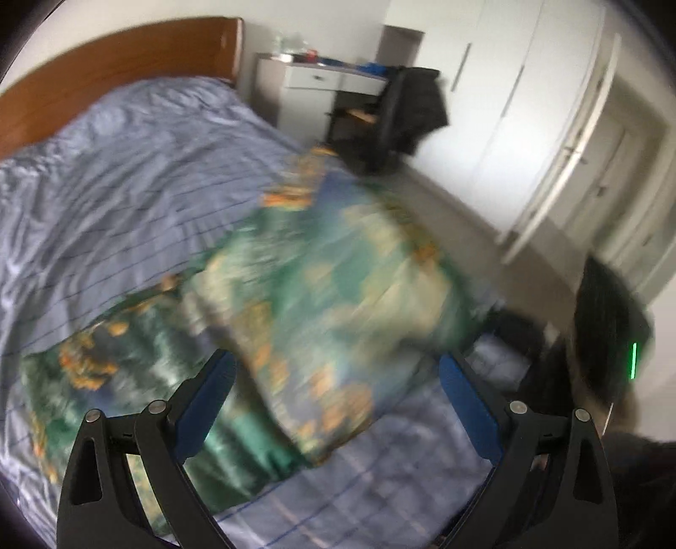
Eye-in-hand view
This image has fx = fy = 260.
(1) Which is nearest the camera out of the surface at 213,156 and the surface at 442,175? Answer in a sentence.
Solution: Comparing the surface at 213,156 with the surface at 442,175, the nearer to the camera is the surface at 213,156.
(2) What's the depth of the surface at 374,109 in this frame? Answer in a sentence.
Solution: The z-distance from the camera to the surface at 374,109 is 1.700 m.
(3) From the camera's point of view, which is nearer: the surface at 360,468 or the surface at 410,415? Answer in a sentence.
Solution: Weighing the surface at 360,468 against the surface at 410,415 for camera distance, the nearer is the surface at 360,468.
